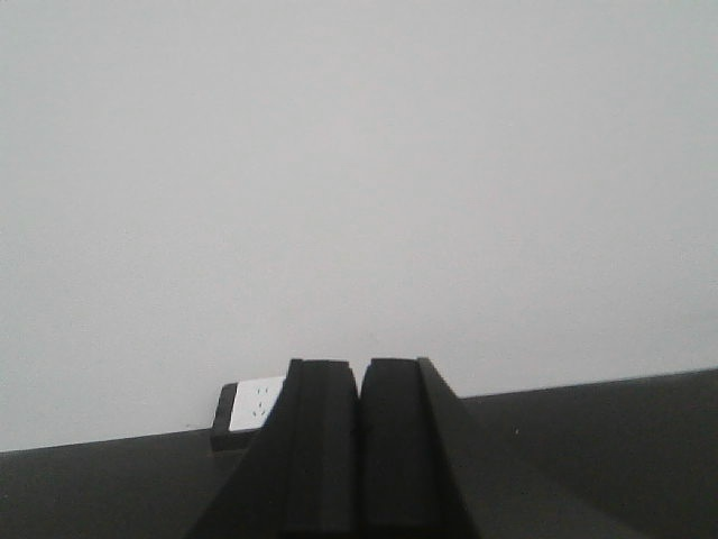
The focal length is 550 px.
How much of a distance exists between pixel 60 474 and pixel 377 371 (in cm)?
86.1

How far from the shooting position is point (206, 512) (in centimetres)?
7.3

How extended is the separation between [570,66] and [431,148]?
0.747ft

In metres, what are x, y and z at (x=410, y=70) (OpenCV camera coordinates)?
(0.076, -0.268, 0.822)

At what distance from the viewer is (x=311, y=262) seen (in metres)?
0.869

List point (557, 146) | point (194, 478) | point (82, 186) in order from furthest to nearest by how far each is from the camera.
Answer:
point (82, 186) → point (557, 146) → point (194, 478)

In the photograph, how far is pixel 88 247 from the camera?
35.31 inches

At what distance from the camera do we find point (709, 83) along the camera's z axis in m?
0.791

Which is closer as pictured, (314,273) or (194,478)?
(194,478)

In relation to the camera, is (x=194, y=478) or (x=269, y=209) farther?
(x=269, y=209)

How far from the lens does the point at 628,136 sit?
809 millimetres

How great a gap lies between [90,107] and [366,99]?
43.2 centimetres

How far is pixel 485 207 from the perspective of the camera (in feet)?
2.746

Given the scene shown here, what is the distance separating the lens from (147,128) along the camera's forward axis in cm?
86.6

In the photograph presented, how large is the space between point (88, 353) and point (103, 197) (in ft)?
0.852

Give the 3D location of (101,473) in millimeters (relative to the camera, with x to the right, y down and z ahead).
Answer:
(-357, 309, 776)

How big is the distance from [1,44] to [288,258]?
55.2 cm

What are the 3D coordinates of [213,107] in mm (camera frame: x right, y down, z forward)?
(-222, -221, 852)

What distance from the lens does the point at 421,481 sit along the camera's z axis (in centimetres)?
8.4

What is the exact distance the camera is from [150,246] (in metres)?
0.887

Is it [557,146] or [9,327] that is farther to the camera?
[9,327]

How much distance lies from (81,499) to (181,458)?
0.128 m

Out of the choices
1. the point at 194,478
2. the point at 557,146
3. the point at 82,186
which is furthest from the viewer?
the point at 82,186
